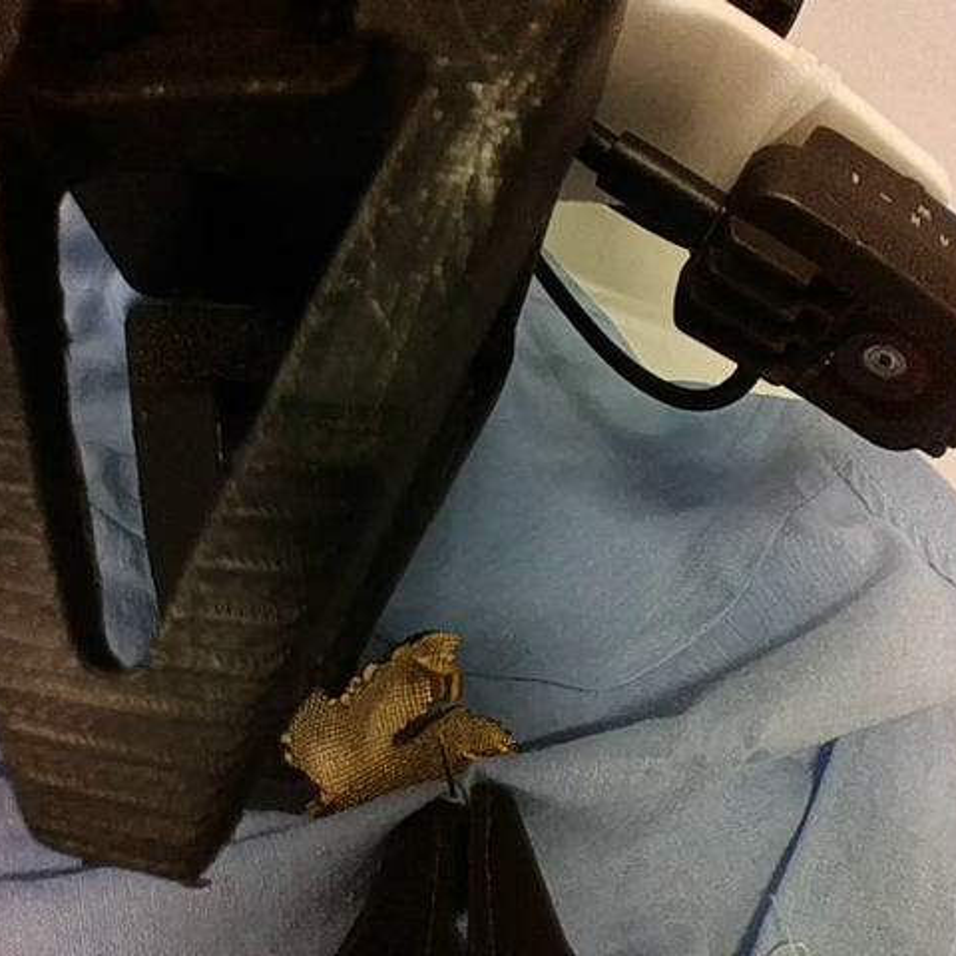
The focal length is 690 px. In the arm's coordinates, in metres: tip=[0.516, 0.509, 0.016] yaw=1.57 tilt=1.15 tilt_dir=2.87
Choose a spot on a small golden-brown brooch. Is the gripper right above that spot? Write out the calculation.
Small golden-brown brooch: at (393, 723)
Spot straight below the gripper: (449, 828)
Gap right in the image ≈ -0.008 m
Gap up in the image ≈ 0.017 m
Image right, in the arm's axes = (cos(yaw), sin(yaw)) = (cos(1.57), sin(1.57)) = (0.001, 1.000)
Image up, in the arm's axes = (-sin(yaw), cos(yaw)) = (-1.000, 0.001)
Move = gap right · image right + gap up · image up = -0.008 · (0.001, 1.000) + 0.017 · (-1.000, 0.001) = (-0.017, -0.008) m
Goal = tip + move = (0.516, 0.509) + (-0.017, -0.008) = (0.499, 0.501) m
Distance to move = √((-0.017)² + (-0.008)²) = 0.019 m
Lined up (within 0.02 m)? 0.019 < 0.02, so yes
